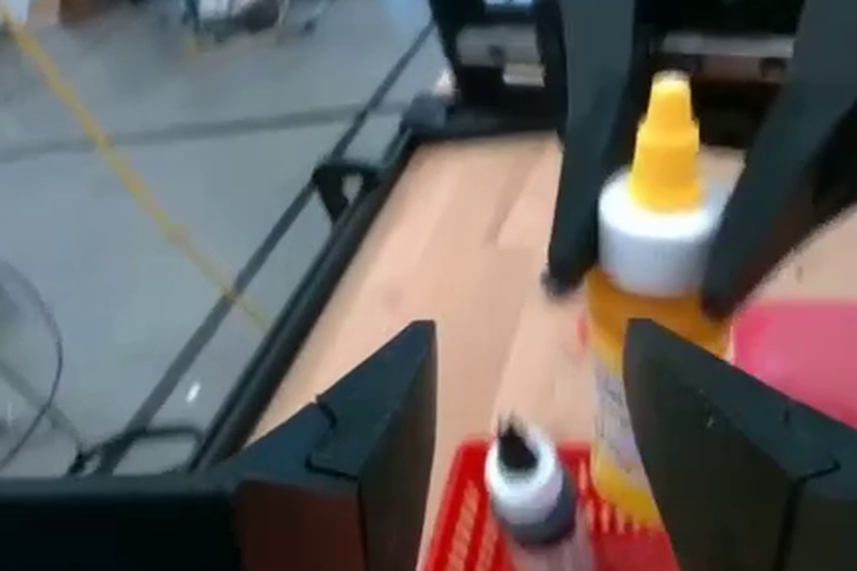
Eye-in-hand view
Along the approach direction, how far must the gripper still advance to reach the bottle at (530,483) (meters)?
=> 0.086 meters from the fingertips.
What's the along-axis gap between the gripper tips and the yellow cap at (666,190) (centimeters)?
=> 1.7 centimeters from the fingertips.
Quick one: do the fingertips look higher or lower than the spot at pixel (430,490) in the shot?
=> The fingertips are higher in the shot.
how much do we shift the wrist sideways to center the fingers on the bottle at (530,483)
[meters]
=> I'd say 0.012 meters right.
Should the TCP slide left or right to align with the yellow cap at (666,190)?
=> It's right for the yellow cap at (666,190).
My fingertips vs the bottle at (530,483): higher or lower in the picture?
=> In the picture, the fingertips appear higher than the bottle at (530,483).
